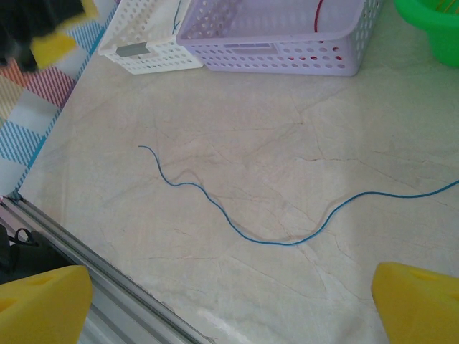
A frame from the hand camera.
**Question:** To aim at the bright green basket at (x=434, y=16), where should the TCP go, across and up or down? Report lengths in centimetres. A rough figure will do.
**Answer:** 16 cm to the right, then 9 cm up

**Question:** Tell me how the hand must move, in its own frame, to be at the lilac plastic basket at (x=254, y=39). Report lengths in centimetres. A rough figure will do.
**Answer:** 3 cm to the right, then 7 cm up, then 31 cm forward

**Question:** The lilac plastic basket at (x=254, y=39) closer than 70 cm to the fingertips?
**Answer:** Yes

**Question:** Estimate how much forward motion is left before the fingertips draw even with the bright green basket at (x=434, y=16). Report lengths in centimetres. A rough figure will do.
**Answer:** Approx. 18 cm

